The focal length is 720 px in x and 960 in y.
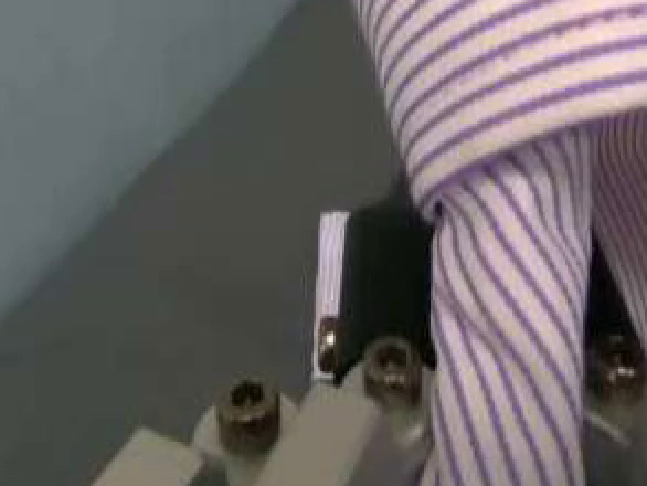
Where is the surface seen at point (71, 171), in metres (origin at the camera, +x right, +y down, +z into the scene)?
(-0.203, -0.044, 0.598)

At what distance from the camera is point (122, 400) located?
1.667 feet

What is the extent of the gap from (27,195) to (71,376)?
0.123m

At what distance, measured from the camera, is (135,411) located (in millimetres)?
500

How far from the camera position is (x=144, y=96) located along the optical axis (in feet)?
2.044

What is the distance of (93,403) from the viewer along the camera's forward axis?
51.2 centimetres

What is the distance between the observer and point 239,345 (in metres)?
0.510

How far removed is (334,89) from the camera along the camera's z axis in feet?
2.050

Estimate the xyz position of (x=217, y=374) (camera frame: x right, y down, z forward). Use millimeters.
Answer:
(-71, 67, 501)

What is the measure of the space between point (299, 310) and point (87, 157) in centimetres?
21.7

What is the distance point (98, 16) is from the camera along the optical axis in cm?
56.8

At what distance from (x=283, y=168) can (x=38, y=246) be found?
0.203 metres

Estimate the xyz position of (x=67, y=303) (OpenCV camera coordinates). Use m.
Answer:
(-0.194, 0.034, 0.565)

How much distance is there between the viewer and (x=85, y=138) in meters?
0.595

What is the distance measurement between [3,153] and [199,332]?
18.3 centimetres

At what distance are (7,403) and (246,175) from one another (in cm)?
21.3

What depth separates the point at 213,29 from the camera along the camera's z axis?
2.133 feet

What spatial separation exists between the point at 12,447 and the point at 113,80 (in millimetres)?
225
